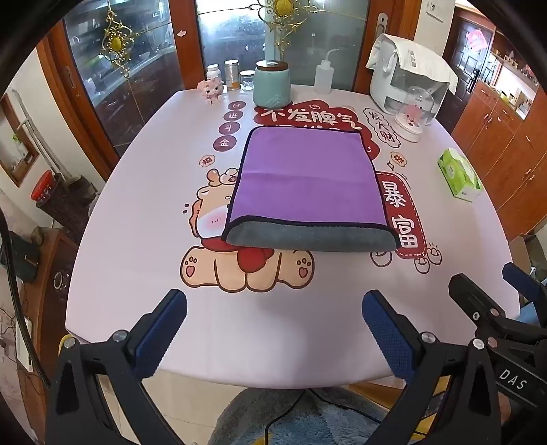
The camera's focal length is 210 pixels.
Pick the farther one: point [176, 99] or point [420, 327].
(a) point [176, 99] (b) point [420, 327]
(a) point [176, 99]
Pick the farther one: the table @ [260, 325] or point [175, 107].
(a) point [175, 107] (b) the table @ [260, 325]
(a) point [175, 107]
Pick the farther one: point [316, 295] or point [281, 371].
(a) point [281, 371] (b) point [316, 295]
(b) point [316, 295]
